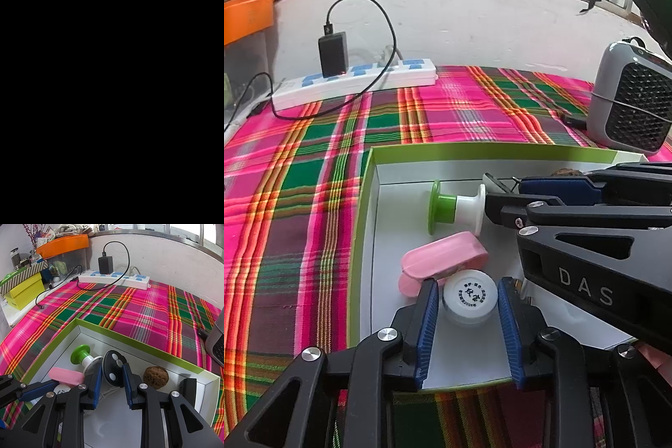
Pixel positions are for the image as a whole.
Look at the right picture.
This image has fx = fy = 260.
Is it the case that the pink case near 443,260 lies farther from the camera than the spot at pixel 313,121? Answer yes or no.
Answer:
no
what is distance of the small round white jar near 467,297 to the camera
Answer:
11.4 cm
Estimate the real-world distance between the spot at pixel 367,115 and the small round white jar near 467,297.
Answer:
24.5 cm
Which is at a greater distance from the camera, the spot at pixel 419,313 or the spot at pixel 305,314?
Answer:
the spot at pixel 305,314
